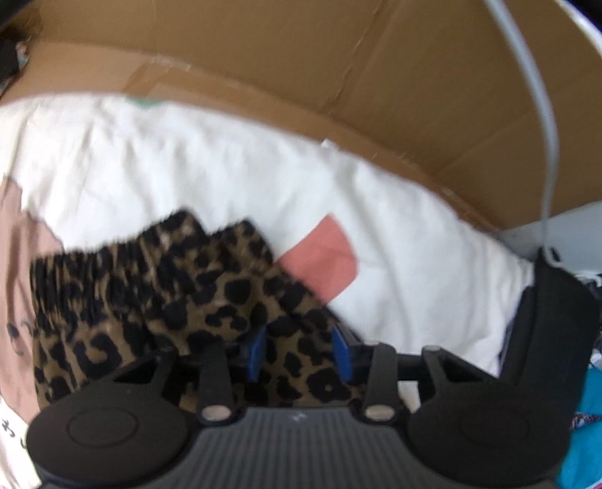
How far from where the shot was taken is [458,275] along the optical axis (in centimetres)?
20.1

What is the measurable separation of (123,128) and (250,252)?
0.477 ft

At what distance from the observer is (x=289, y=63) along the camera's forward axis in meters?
0.21

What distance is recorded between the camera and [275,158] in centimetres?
18.7

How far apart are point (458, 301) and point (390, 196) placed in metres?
0.10

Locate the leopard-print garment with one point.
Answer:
(158,301)

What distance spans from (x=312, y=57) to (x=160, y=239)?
7.89 inches

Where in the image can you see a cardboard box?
(339, 68)

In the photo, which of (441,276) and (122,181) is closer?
(122,181)

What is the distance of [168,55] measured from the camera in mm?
212

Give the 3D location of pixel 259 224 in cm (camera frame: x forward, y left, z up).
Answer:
(17.9, 2.6, 2.0)

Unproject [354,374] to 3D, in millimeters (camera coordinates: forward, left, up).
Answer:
(90, -20, -43)

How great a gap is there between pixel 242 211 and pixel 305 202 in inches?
1.73

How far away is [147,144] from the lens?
168 millimetres

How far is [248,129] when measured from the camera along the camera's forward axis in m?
0.18

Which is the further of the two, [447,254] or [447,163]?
[447,163]

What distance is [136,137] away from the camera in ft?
0.55

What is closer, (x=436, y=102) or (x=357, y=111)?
(x=436, y=102)

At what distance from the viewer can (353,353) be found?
97mm

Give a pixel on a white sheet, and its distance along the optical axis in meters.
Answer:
(188, 166), 0.173 meters
